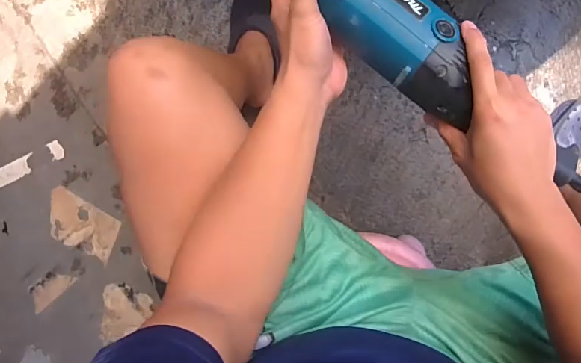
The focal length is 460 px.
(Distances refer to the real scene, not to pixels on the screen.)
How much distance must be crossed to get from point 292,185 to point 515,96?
21.6cm

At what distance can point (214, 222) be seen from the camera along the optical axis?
400 millimetres

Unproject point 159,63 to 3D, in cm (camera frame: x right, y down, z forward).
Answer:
(-12.2, -10.7, 40.5)

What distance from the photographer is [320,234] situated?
20.57 inches

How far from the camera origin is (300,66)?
1.322 feet

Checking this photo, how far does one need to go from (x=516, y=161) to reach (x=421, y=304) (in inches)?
8.43

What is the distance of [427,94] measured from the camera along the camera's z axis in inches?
15.96

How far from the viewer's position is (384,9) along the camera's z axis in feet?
1.265

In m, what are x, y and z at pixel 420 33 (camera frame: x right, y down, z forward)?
(0.116, -0.128, 0.383)

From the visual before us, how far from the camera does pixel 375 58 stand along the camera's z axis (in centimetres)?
41.8

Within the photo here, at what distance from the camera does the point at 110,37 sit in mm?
892

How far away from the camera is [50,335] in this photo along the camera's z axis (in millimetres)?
980

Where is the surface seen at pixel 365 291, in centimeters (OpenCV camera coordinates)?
(8.5, 13.0, 52.2)

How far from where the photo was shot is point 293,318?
18.76 inches

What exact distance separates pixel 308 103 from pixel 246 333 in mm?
216
